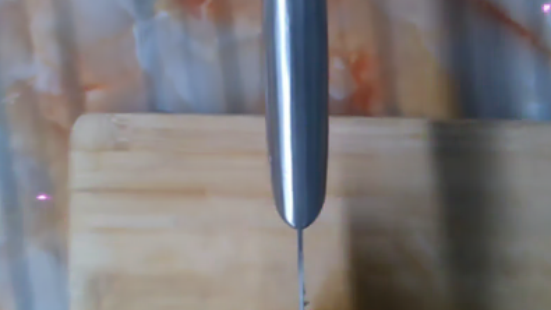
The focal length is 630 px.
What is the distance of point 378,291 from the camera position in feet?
0.990

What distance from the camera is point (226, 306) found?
11.99 inches

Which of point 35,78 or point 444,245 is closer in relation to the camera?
point 444,245

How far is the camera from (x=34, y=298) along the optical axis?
32.5 centimetres

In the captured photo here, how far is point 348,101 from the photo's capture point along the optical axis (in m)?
0.323

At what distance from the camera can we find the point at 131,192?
30.9cm

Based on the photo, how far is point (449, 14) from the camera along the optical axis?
323 mm

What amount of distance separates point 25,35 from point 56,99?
0.036 meters

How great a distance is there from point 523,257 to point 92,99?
229 mm

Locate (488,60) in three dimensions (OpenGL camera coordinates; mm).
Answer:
(110, 49, -321)

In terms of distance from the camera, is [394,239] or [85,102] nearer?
[394,239]

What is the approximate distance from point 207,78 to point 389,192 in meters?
0.109

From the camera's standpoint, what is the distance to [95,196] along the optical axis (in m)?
0.309

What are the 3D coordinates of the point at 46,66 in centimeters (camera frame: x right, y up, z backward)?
(-11.5, 4.5, -33.0)

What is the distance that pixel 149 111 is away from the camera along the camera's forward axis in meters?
0.327

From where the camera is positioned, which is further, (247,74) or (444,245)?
(247,74)

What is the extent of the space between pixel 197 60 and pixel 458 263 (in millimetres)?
165

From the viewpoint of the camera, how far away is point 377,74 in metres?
0.323

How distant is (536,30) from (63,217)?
0.260 meters

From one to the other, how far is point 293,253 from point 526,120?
0.138m

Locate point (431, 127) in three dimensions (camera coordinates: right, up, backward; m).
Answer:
(0.076, 0.013, -0.305)
